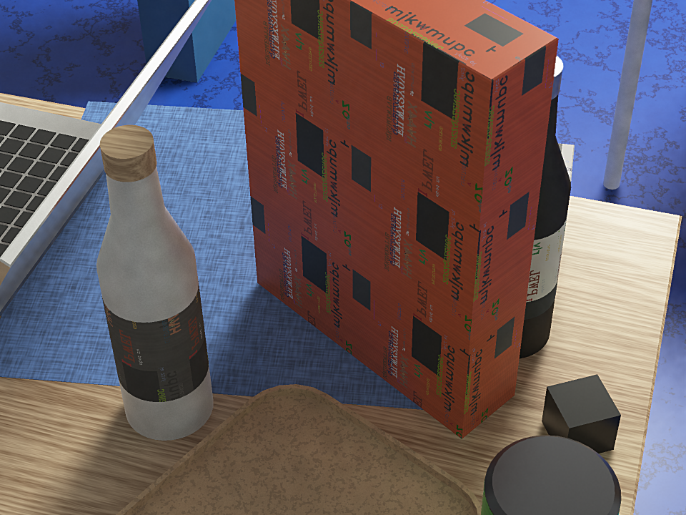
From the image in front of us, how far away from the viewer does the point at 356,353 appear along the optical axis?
0.92 metres

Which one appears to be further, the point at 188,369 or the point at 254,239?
the point at 254,239

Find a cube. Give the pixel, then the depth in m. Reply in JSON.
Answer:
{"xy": [582, 413], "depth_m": 0.840}

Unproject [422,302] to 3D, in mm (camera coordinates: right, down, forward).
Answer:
(50, 28, 820)

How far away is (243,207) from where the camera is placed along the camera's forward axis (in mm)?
1038

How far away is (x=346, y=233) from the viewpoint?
33.29 inches

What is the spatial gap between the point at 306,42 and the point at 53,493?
33.1cm

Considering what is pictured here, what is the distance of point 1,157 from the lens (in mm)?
1066

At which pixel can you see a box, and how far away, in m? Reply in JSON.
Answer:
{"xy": [400, 183], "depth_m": 0.772}

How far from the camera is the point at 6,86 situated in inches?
96.07

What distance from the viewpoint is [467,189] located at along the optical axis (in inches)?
28.60

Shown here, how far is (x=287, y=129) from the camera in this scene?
835 millimetres

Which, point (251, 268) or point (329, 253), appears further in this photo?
point (251, 268)

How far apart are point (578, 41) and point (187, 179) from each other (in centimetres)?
161.1

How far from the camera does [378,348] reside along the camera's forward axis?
2.924 ft

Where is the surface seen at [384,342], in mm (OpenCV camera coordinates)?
(28, 57, 880)

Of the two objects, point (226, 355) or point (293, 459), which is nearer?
point (293, 459)

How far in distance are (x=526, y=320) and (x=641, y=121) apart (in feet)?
5.03

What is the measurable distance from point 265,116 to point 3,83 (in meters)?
1.72
